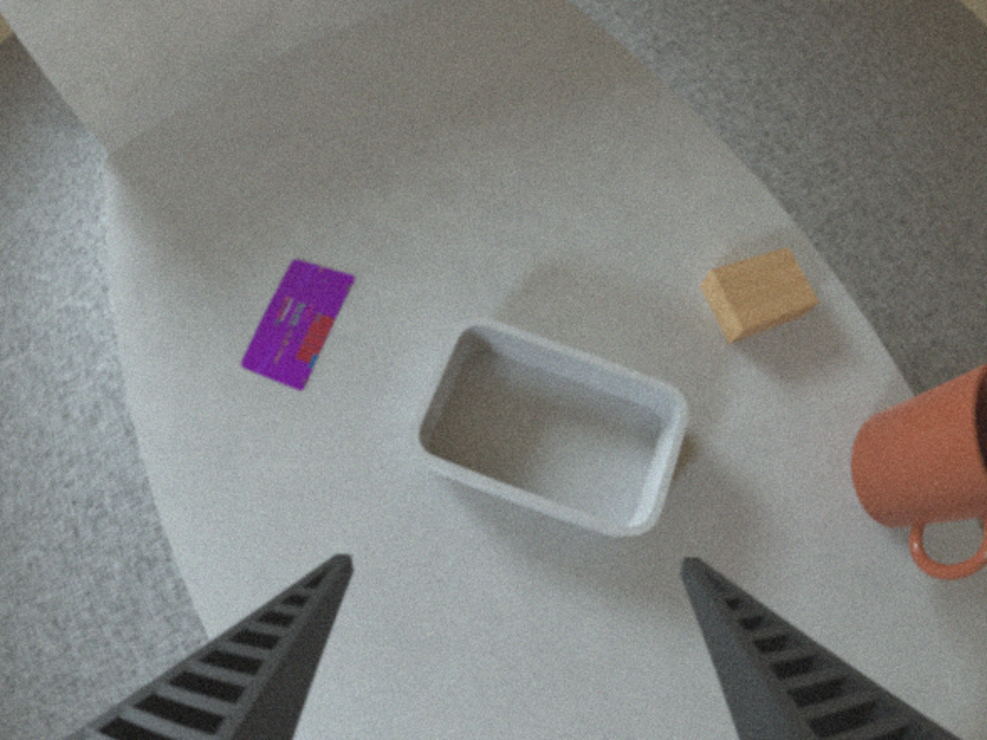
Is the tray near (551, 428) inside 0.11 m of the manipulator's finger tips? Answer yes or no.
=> No.
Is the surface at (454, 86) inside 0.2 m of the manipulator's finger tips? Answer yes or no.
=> No.
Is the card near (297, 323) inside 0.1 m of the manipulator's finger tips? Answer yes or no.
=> No.
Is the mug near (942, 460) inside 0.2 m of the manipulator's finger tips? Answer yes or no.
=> No.
